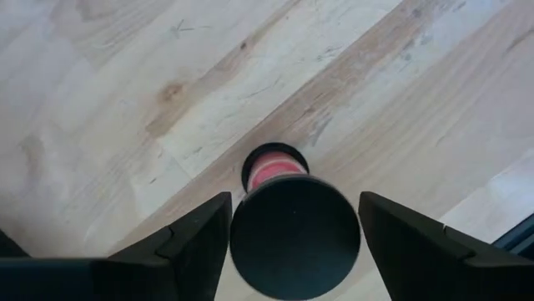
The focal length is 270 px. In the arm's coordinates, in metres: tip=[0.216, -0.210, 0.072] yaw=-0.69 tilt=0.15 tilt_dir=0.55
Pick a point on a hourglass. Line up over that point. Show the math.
Hourglass: pixel (292, 226)
Spot straight below the gripper: (293, 200)
Error right in the picture ≈ -0.003 m
Error up in the picture ≈ -0.005 m
Picture right, in the arm's axes = (cos(yaw), sin(yaw)) = (cos(-0.69), sin(-0.69)) = (0.771, -0.637)
Picture up, in the arm's axes = (-sin(yaw), cos(yaw)) = (0.637, 0.771)
Move = error right × picture right + error up × picture up = -0.003 × (0.771, -0.637) + (-0.005) × (0.637, 0.771) = (-0.005, -0.002) m
Target = tip + move = (0.216, -0.210) + (-0.005, -0.002) = (0.211, -0.212) m
Length of the move = √((-0.005)² + (-0.002)²) = 0.005 m
Lined up before moving (within 0.02 m)? 0.005 < 0.02, so yes
